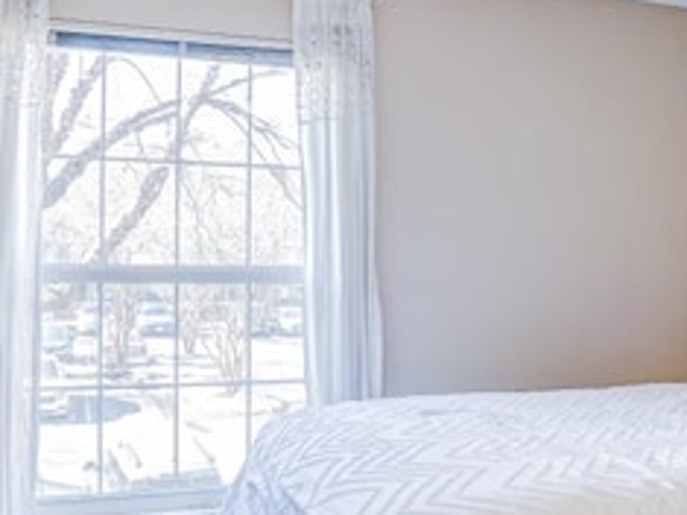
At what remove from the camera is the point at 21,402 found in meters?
3.35

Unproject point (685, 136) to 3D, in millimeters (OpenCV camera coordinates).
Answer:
(1749, -621, 4094)

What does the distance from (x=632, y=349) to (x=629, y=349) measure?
2 cm

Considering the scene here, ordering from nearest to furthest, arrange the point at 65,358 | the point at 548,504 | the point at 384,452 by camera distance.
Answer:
the point at 548,504 < the point at 384,452 < the point at 65,358

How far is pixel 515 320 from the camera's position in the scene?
385 centimetres

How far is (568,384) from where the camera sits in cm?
388

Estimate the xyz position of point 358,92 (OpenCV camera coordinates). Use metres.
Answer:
(0.09, -0.69, 3.62)

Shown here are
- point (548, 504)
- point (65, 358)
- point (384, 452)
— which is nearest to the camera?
point (548, 504)

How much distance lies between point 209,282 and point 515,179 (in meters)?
1.44

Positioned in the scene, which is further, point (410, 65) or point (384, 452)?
point (410, 65)

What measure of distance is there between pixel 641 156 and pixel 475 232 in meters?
0.99

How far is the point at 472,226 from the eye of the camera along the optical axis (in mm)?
3816

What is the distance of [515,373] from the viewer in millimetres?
3848

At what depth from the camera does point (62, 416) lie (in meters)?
3.57

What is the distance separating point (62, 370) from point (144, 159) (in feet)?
2.94

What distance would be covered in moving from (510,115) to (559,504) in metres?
2.67

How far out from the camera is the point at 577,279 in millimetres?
3933

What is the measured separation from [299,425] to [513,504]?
3.78ft

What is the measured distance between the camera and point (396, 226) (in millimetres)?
3726

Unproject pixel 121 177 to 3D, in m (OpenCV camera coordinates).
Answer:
(-0.86, -0.32, 3.63)

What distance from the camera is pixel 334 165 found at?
11.7 feet
